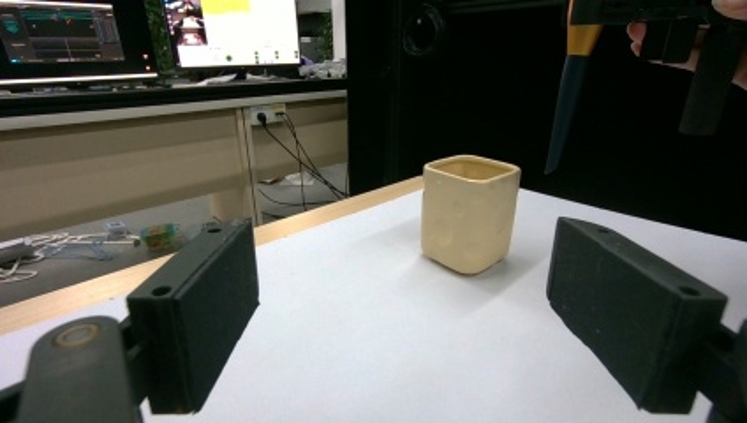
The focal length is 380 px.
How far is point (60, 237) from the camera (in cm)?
191.3
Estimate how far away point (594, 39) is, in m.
0.290
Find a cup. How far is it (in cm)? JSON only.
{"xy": [471, 182], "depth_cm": 36.8}
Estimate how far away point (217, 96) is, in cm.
116.1
